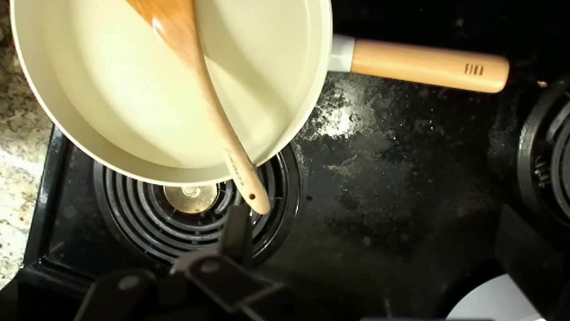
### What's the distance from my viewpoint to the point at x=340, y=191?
50.6 cm.

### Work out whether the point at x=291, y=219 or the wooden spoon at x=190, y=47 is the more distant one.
The point at x=291, y=219.

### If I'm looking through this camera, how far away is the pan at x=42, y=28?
43.8 cm.

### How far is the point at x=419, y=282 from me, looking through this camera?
52.8 cm.

